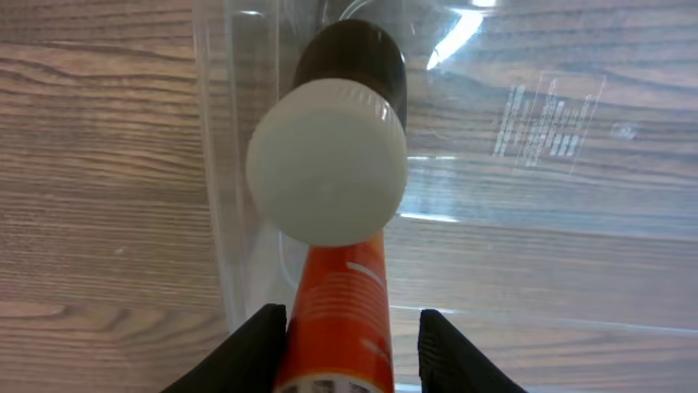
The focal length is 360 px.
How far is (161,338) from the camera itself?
245mm

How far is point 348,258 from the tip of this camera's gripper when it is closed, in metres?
0.017

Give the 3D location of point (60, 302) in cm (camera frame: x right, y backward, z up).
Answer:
(-19.5, -23.5, -7.1)

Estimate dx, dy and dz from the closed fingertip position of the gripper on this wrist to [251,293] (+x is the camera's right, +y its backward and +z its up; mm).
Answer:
(-62, -128, -27)

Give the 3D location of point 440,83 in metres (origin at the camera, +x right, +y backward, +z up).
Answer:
(0.042, -0.165, 0.053)

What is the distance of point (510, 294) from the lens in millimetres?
215

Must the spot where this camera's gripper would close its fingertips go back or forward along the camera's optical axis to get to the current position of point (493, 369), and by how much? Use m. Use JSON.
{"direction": "back", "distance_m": 0.034}

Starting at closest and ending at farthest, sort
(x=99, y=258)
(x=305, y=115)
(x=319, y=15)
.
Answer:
(x=305, y=115)
(x=319, y=15)
(x=99, y=258)

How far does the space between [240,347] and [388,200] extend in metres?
0.040

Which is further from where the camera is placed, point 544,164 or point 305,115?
point 544,164

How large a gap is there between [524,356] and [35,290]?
0.329m

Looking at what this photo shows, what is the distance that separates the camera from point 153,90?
6.76 inches

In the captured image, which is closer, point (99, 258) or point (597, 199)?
point (597, 199)

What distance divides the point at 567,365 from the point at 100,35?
0.334 meters

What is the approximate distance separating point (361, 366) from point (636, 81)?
0.179 meters

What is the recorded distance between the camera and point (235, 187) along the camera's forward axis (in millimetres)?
192

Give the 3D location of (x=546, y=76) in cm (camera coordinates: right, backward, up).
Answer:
(9.0, -16.1, 5.5)

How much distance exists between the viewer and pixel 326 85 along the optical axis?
6.2cm

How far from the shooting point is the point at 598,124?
17.0cm

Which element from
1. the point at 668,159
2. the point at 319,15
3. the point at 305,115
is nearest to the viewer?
the point at 305,115

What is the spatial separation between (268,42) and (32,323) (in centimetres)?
25.8

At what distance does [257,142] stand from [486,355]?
0.238m

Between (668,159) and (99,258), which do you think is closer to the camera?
(668,159)

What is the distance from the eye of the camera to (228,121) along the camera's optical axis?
0.177 m

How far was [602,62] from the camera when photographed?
158 millimetres

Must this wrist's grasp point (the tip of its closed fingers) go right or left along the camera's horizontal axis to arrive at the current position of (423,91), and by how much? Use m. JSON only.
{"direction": "right", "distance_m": 0.035}

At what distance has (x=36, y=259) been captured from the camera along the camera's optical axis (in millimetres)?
220
